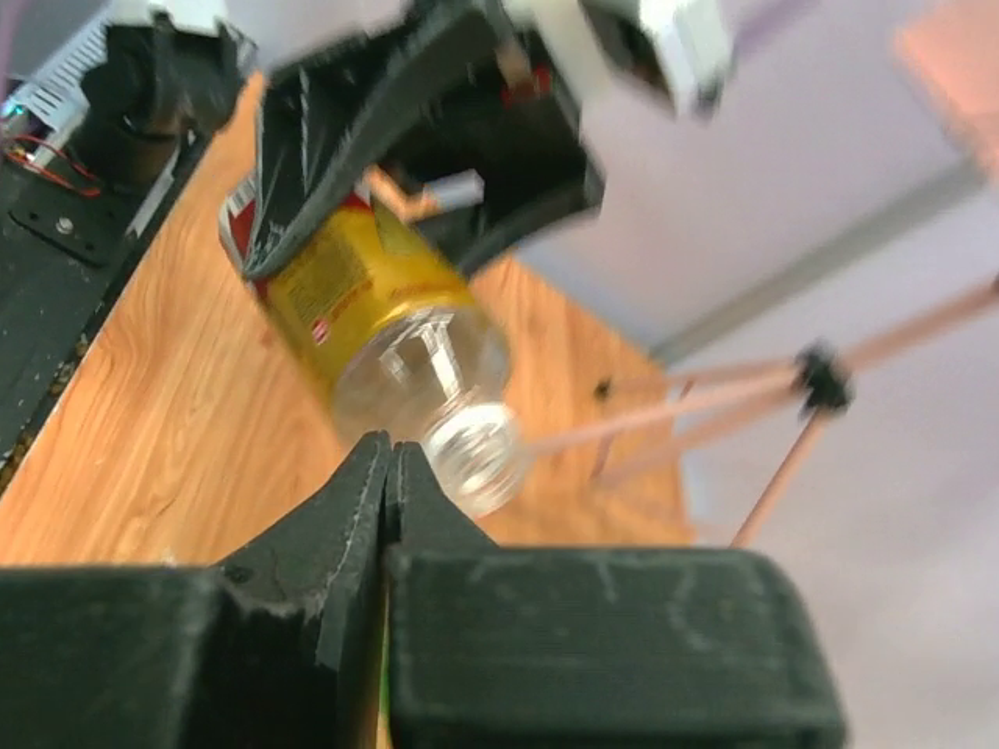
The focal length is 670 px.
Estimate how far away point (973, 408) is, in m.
0.66
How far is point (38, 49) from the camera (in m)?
0.55
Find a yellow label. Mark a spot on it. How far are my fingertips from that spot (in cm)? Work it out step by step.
Where the fingertips would meet: at (390, 452), depth ≈ 14.9 cm
Yellow label: at (367, 273), depth ≈ 21.1 cm
Ahead = object depth − fingertip depth = 21.1 − 14.9 = 6.2 cm
Right of the fingertips ≈ -1.0 cm
Down from the fingertips ≈ -4.8 cm
Straight-line distance = √(ahead² + right² + down²) = √(6.2² + (-1.0)² + (-4.8)²) = 7.9 cm
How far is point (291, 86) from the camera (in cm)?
24.7
